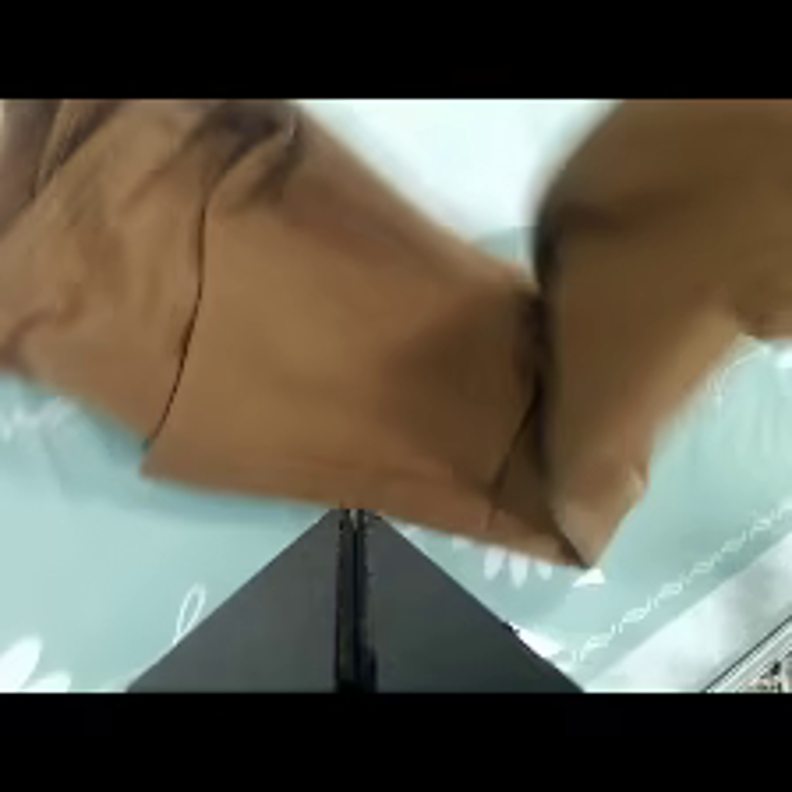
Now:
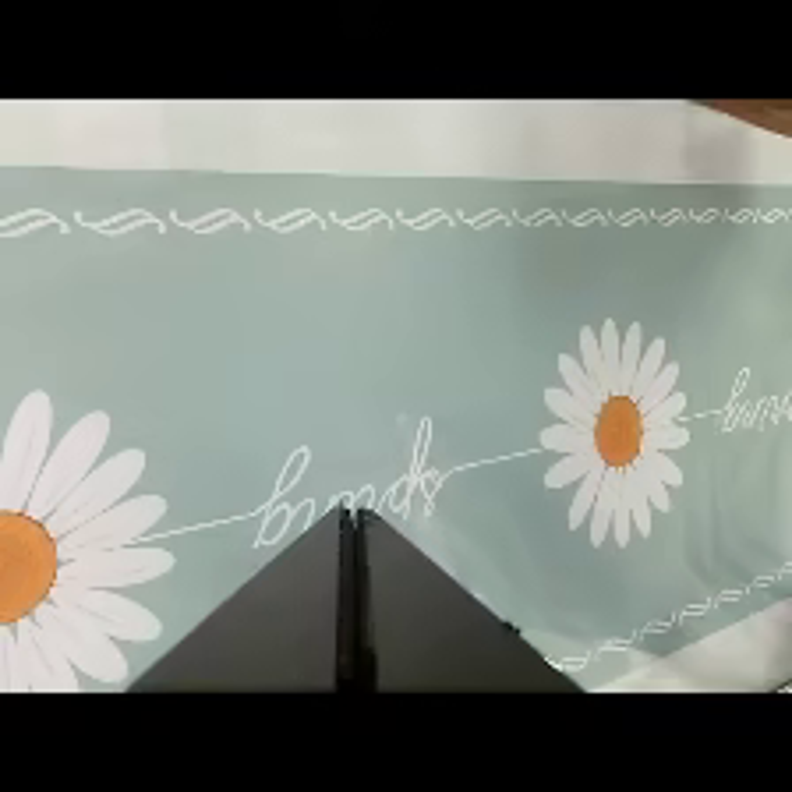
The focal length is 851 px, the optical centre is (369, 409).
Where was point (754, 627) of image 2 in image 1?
[701, 620]
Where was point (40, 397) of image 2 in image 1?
out of view
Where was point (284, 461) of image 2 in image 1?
[186, 608]
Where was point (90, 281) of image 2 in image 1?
out of view
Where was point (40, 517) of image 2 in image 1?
out of view
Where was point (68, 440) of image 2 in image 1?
out of view
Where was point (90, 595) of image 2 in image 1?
out of view
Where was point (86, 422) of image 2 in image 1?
out of view
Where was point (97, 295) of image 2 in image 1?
out of view
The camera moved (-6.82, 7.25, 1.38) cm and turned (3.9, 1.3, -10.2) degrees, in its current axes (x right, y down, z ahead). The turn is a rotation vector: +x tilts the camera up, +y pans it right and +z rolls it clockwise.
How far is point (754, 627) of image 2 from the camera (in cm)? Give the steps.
Same point in image 1: (701, 620)
Lens distortion: small
With the camera's turn undone = (701, 620) rotated by (-3.9, -1.3, 10.2) degrees = (638, 735)
Shift in x = 638 − 754 = -116 px
Pixels from centre = 638 − 369 = 269 px
Depth = (focal length × move right − pixels from centre × move ahead) / shift = (851 × (-6.82) − 269 × 1.38) / (-116) = (-5803.82 − 371.22) / (-116) = -6175.04 / (-116) = 53.2 cm
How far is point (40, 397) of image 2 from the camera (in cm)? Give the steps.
Same point in image 1: out of view, so can't triangulate
Depth ≈ 28.8 cm
